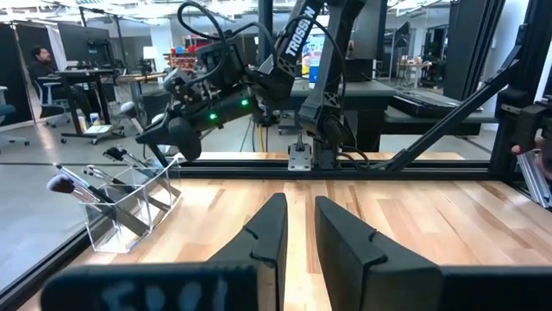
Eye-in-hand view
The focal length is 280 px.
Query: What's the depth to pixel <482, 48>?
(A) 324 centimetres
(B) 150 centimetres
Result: A
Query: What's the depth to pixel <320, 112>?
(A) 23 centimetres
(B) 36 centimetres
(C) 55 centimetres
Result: C
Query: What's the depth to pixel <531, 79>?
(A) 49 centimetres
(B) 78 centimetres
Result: A
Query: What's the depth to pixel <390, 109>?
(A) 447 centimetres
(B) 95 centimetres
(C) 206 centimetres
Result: B
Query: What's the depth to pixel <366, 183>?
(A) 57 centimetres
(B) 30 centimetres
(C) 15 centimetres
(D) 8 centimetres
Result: A
